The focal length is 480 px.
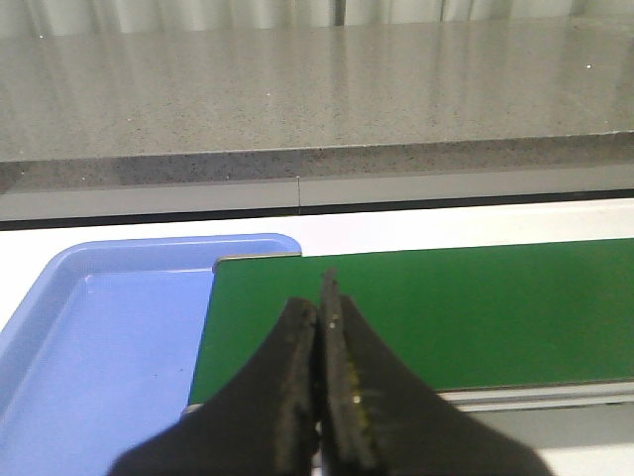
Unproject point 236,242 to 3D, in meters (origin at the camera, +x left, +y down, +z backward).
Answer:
(0.089, 0.029, -0.527)

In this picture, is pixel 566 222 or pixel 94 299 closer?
pixel 94 299

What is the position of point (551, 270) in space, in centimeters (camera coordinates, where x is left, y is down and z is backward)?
(-19.6, 4.6, -41.1)

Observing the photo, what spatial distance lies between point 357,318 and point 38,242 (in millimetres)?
596

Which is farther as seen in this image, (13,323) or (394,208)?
(394,208)

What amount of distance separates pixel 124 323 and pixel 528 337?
358 mm

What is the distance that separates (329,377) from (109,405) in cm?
37.2

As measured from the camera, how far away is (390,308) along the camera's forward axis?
380mm

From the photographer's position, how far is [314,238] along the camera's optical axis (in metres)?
0.585

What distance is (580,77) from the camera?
0.722 meters

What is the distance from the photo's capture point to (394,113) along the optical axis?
652 mm

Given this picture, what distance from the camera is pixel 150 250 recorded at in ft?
1.721

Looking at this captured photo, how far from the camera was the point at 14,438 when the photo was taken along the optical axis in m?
0.370

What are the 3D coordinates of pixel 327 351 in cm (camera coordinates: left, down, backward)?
(-0.2, 2.6, -9.2)

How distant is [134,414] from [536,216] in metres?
0.489

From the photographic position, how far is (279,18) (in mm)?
1108

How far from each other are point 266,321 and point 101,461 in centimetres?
15.2

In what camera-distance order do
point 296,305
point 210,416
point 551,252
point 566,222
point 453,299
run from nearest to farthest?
1. point 210,416
2. point 296,305
3. point 453,299
4. point 551,252
5. point 566,222

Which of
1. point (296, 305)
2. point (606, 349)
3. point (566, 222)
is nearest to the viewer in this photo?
point (296, 305)

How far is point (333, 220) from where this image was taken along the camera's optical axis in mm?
615

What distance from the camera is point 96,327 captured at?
46.7 centimetres

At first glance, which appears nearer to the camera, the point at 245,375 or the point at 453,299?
the point at 245,375

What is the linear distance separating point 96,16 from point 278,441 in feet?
3.960
